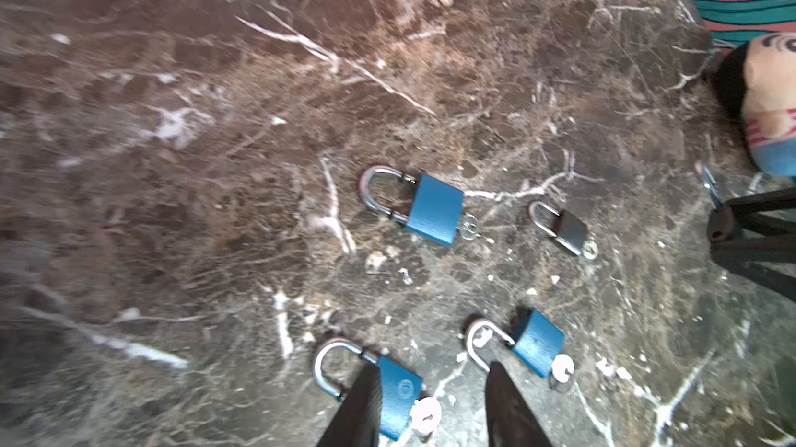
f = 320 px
(1) If the left side of the image is trimmed away right up to the gripper, is the small black padlock at 570,232 removed?
Solution: No.
(2) If this image were spun half a turn, would the gripper appear right of the open blue padlock at 538,341?
Solution: Yes.
(3) Would you need to add to the open blue padlock at 538,341's x-coordinate to reach the centre's x?
Solution: No.
(4) Seen from the camera, would moving leftward make the gripper's sideways miss of the small black padlock at 570,232 worse?
Solution: Yes.
